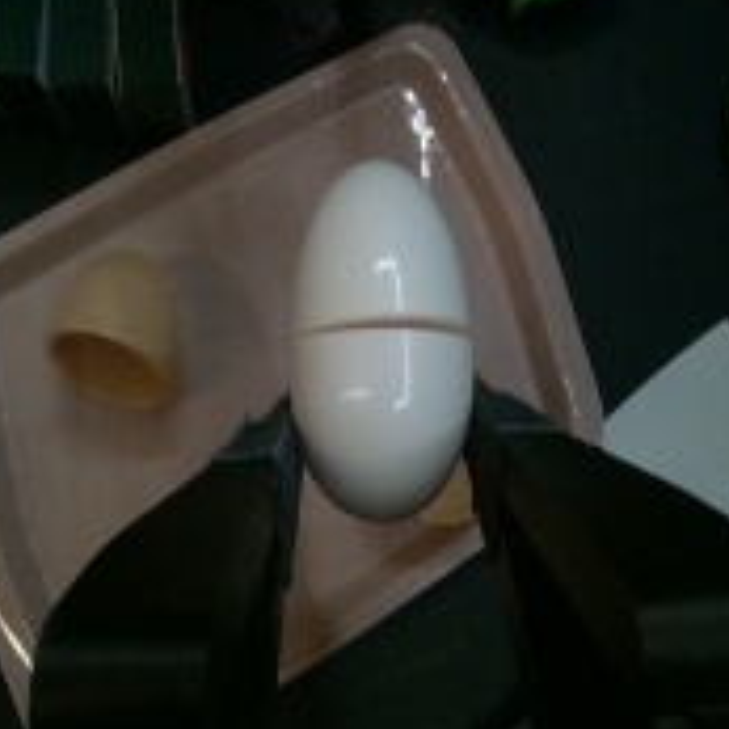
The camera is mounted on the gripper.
how about the point at (575,187), is it farther than 10 cm from the camera
Format: JSON
Answer: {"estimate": true}
How far from the camera would you say the point at (103,415) is, in centimeters? Format: JSON
Answer: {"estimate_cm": 23.4}
Which is further off, the point at (642,381) or the point at (23,56)? Format: JSON
Answer: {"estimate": "point at (642,381)"}
